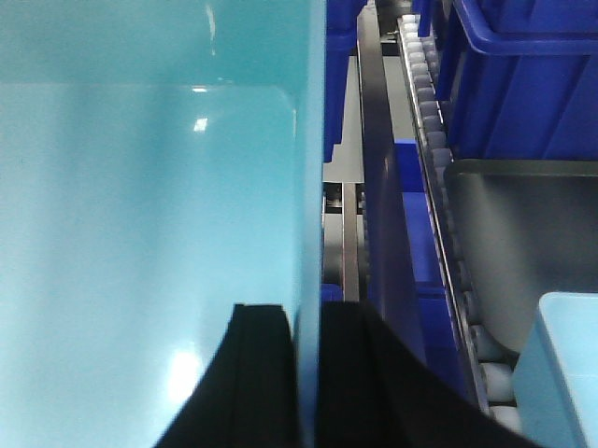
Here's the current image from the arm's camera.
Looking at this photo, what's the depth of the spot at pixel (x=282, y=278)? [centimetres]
21.7
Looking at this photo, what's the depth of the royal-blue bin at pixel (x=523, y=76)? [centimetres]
46.1
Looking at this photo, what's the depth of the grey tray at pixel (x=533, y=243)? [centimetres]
45.7
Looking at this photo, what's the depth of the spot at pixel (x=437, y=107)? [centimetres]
61.1
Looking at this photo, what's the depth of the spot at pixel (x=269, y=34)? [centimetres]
22.1
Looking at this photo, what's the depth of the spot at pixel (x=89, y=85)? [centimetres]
23.7
